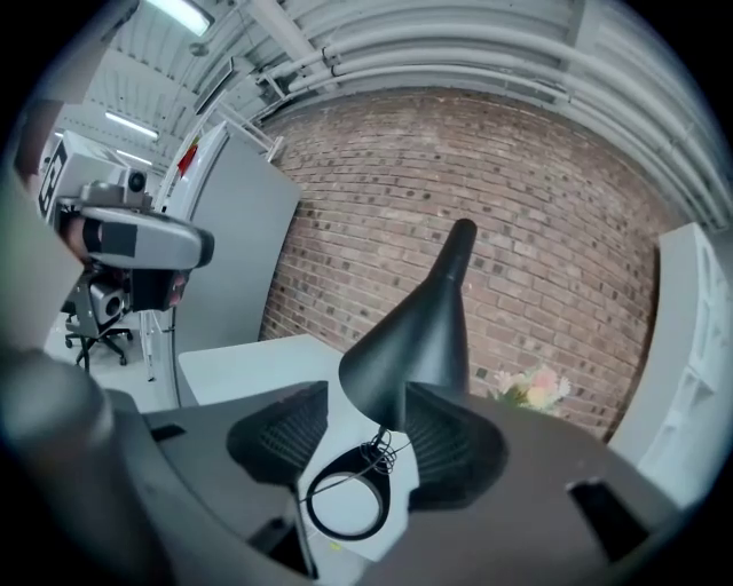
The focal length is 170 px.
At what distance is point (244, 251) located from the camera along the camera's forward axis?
704 millimetres

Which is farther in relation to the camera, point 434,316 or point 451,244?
point 451,244

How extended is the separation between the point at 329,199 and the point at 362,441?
1.06 m

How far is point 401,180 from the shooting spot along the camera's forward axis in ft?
2.43

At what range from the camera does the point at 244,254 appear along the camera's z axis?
712 mm

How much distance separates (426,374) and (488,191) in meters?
0.84

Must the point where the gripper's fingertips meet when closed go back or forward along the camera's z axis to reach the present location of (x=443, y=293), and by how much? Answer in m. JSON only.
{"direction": "forward", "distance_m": 0.072}

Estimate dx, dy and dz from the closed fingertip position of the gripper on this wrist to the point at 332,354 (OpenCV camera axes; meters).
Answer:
(-0.154, 0.224, 0.663)

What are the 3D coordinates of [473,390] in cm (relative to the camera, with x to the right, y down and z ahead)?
(43.5, 39.5, 59.1)

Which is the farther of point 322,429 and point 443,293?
point 443,293

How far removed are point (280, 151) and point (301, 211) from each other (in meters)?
0.79

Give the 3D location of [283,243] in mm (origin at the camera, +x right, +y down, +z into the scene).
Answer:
(-520, -319, 988)

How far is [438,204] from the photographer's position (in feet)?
2.23

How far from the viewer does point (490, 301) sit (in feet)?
1.94

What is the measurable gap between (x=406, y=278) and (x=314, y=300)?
1.569 feet

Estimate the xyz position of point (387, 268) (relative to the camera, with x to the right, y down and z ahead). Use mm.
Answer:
(89, -115, 748)

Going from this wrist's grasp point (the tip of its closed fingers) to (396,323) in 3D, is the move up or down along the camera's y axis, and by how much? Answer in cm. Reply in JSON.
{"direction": "up", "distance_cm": 2.5}

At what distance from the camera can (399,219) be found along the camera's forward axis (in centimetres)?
73.8

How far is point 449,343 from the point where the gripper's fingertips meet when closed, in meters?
0.10

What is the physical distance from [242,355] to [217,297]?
35.8 centimetres

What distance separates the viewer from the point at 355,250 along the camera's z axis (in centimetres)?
80.7

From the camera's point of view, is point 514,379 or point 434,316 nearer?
point 434,316

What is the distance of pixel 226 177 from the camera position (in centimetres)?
49.1

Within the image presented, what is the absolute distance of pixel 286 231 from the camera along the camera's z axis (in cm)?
89.2

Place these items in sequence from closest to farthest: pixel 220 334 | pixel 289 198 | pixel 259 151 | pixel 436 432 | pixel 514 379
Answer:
pixel 436 432 < pixel 514 379 < pixel 220 334 < pixel 289 198 < pixel 259 151

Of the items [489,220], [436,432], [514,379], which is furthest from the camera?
[489,220]

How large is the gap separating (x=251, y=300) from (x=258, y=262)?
0.21m
